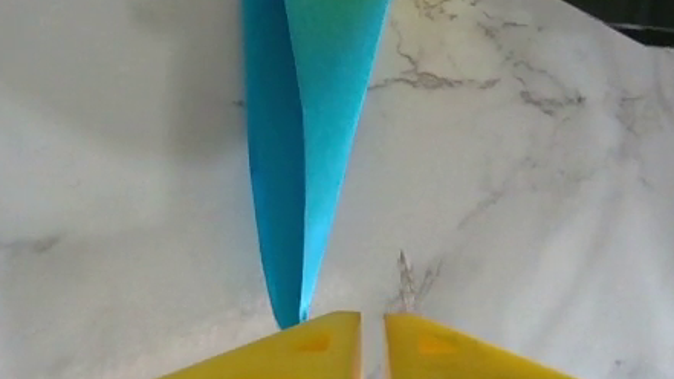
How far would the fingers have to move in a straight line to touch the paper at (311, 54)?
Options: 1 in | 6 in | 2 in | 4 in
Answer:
2 in
